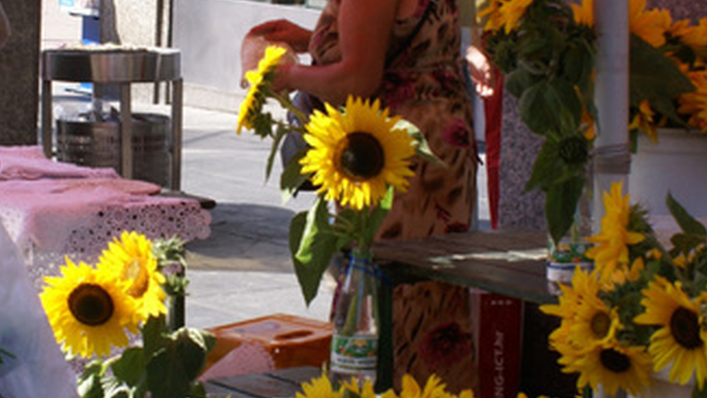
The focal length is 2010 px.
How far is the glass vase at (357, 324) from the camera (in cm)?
414.8
